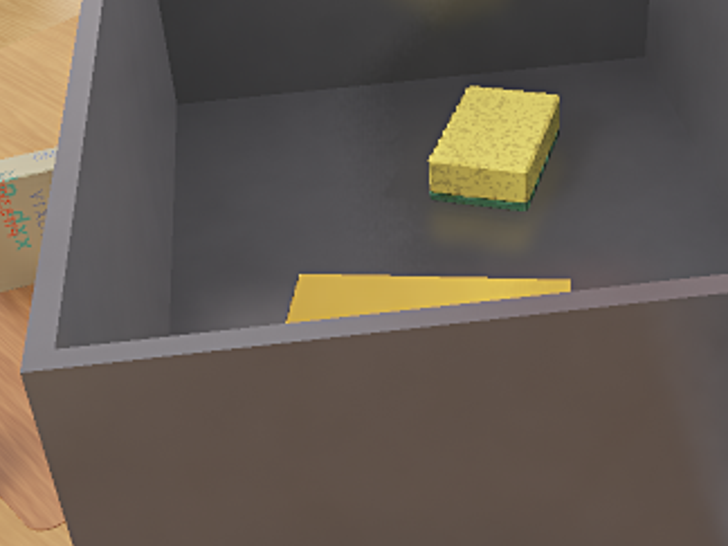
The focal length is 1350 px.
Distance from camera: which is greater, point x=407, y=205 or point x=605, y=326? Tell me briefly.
Probably point x=407, y=205.
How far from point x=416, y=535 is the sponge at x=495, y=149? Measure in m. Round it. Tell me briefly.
Around 0.44 meters, point to point.
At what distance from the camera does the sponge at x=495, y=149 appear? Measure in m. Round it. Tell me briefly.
About 0.93 meters from the camera.
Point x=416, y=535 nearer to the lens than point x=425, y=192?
Yep.
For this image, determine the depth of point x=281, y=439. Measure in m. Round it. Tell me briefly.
Around 0.51 meters.
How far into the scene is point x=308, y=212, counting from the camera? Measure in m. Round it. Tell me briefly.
Close to 0.94 meters.
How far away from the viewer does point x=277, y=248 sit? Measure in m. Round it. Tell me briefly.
0.91 meters or so.
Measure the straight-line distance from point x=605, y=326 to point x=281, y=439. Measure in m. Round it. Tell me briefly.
Best guess: 0.13 meters.
